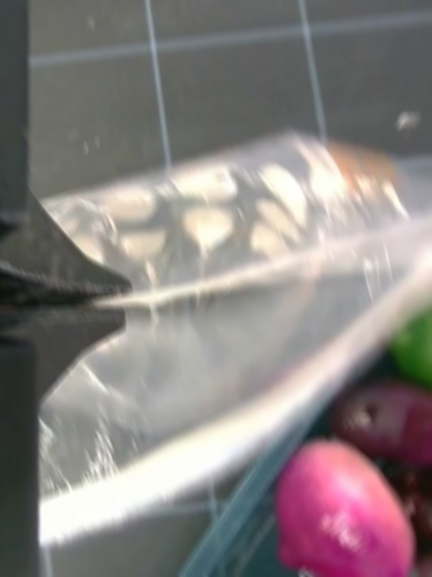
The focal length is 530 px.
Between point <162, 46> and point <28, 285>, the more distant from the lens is point <162, 46>.
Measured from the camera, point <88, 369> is 9.0 in away.
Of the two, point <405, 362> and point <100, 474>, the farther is point <405, 362>.
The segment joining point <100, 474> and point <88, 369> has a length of 1.9 in.
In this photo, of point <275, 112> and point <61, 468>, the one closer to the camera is point <61, 468>.
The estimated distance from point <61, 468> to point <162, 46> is 11.4 in.
